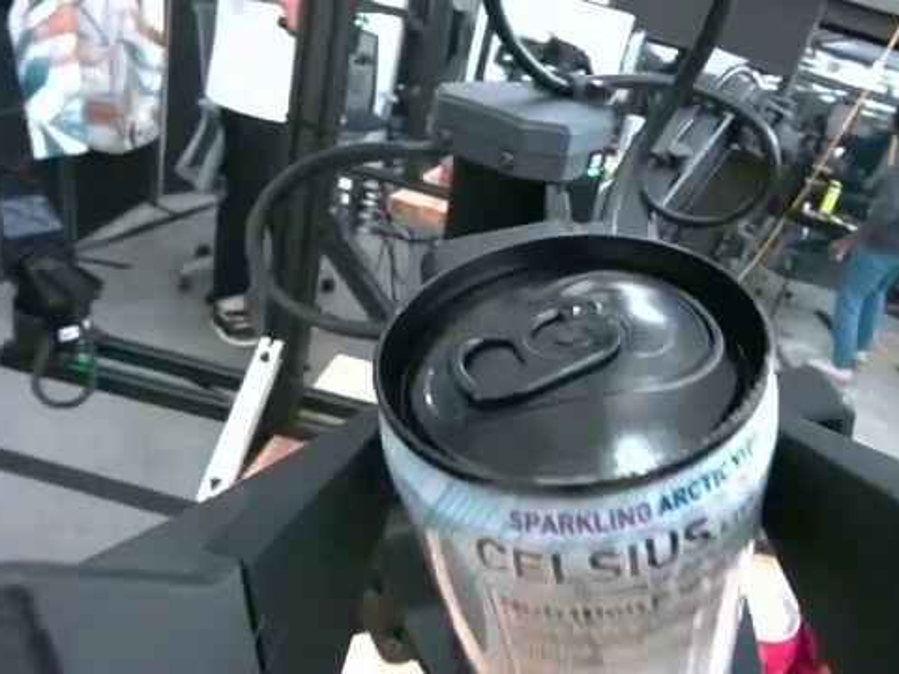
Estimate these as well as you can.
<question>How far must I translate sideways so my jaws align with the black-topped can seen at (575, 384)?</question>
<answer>0.004m to the left</answer>
